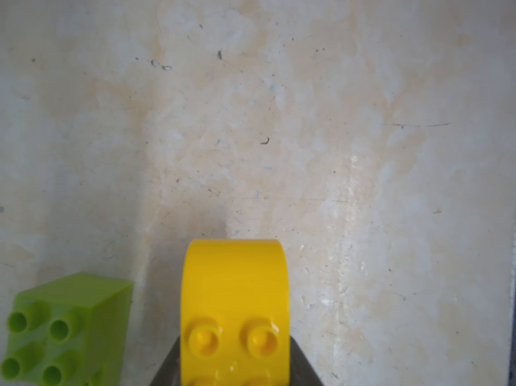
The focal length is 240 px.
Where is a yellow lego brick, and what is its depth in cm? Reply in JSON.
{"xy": [235, 278], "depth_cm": 6.6}
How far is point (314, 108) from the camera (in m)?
0.125
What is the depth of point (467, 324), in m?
0.123
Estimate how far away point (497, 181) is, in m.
0.124
